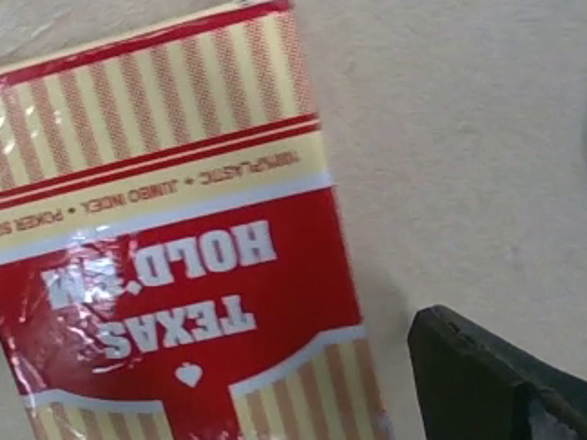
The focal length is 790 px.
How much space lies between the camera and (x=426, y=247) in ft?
0.515

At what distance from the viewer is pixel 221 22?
0.124 metres

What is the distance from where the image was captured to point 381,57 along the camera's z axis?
14.6cm

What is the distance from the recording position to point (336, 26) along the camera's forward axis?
0.473 ft

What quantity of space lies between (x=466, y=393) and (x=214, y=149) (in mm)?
55

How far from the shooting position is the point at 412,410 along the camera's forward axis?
0.549ft

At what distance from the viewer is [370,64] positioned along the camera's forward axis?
0.481 ft

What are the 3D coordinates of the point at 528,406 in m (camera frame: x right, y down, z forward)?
(0.029, 0.023, 0.100)

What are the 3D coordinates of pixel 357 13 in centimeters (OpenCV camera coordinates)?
(1.1, -3.7, 14.4)

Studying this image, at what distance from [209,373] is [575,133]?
0.263ft

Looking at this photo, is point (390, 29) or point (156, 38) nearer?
point (156, 38)

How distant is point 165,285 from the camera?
136 millimetres

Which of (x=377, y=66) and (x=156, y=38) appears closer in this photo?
(x=156, y=38)

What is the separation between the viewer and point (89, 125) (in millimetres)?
127

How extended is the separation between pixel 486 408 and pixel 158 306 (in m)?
0.057

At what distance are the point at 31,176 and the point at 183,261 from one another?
0.097 ft

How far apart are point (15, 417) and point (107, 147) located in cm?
7.3

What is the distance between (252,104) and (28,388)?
0.067 metres

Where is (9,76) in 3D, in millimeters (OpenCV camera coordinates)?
(-46, -23, 124)

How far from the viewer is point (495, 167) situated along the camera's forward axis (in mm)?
153

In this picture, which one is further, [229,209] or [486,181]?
[486,181]
